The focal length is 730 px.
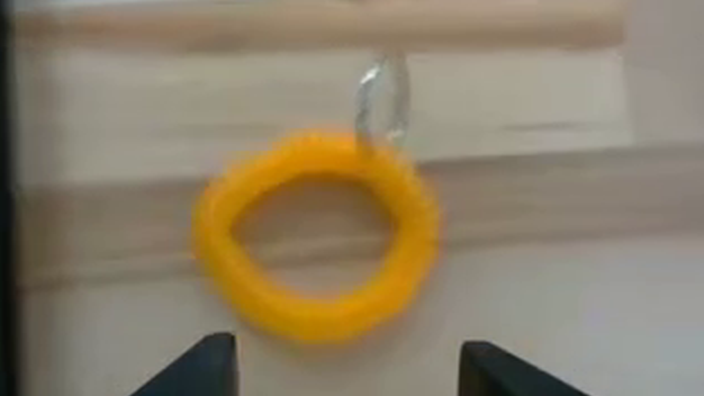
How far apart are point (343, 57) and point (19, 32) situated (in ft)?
0.278

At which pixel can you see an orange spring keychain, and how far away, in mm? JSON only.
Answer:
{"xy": [316, 237], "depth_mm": 183}

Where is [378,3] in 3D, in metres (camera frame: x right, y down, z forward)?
(0.006, -0.050, 0.193)

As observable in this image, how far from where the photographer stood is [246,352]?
17.8 cm

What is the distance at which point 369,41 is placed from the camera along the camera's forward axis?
0.192 metres

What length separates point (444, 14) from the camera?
0.194 m

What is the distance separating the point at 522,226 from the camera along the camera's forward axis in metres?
0.187

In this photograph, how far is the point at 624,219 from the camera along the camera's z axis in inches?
7.43

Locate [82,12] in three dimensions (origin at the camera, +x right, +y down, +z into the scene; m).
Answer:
(-0.071, -0.048, 0.188)

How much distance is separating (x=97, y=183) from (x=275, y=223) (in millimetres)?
47

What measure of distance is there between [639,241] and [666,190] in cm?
1.5

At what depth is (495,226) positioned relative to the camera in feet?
0.612

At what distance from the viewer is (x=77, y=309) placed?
17.7 cm

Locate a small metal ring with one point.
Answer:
(381, 97)

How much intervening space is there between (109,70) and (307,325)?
0.083 m

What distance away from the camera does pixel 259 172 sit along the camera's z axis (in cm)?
18.3
